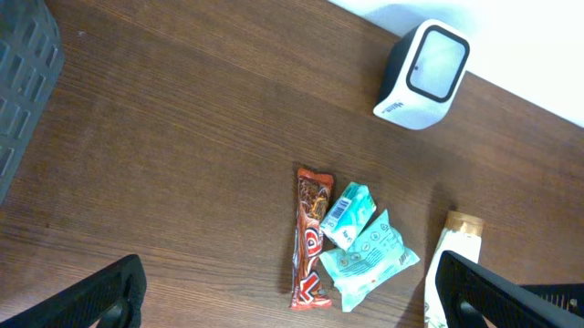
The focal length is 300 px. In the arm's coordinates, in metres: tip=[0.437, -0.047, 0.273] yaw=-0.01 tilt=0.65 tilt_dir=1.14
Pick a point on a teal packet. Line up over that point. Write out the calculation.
Teal packet: at (359, 268)
Spot straight below the gripper: (224, 219)
Offset right in the image ≈ 0.166 m
Offset up in the image ≈ -0.060 m
Image right, in the arm's axes = (cos(yaw), sin(yaw)) = (cos(-0.01), sin(-0.01)) = (1.000, -0.010)
Image up, in the arm's axes = (-sin(yaw), cos(yaw)) = (0.010, 1.000)
Move = offset right × image right + offset up × image up = 0.166 × (1.000, -0.010) + (-0.060) × (0.010, 1.000) = (0.165, -0.062) m
Target = tip + move = (0.437, -0.047) + (0.165, -0.062) = (0.602, -0.109) m
Length of the move = √(0.165² + (-0.062)²) = 0.176 m
Lined up to begin with (within 0.02 m)? 0.176 ≥ 0.02, so no
